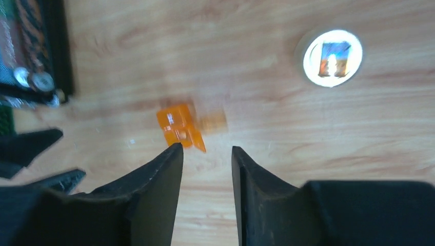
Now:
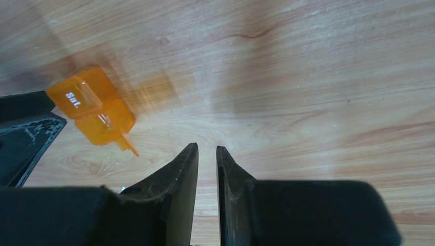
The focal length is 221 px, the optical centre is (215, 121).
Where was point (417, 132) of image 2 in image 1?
[360, 162]
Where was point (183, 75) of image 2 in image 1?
[234, 115]
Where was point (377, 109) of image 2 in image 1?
[338, 146]
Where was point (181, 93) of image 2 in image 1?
[230, 125]
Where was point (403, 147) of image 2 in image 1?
[355, 171]
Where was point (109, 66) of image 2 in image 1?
[192, 104]
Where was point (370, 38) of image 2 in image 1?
[331, 108]
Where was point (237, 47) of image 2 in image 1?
[266, 104]
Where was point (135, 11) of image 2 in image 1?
[217, 80]
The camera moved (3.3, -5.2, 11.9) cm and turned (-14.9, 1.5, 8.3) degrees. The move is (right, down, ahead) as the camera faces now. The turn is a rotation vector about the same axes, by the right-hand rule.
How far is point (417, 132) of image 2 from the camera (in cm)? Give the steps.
Same point in image 1: (360, 162)
Lens distortion: small
Without the rotation = (360, 162) rotated by (14.9, -1.5, -8.3) degrees = (352, 84)
Parallax in x = 352 - 417 = -65 px
Pixels from centre = 352 - 215 = 137 px
Depth = (focal length * move right - pixels from centre * move ahead) / parallax = (221 * 3.3 - 137 * 11.9) / (-65) = (729.3 - 1630.3) / (-65) = -901 / (-65) = 13.9 cm
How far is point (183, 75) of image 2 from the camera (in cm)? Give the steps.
Same point in image 1: (234, 115)
Lens distortion: small
Without the rotation = (234, 115) rotated by (14.9, -1.5, -8.3) degrees = (223, 54)
Parallax in x = 223 - 183 = 40 px
Pixels from centre = 223 - 215 = 8 px
Depth = (focal length * move right - pixels from centre * move ahead) / parallax = (221 * 3.3 - 8 * 11.9) / 40 = (729.3 - 95.2) / 40 = 634.1 / 40 = 15.9 cm
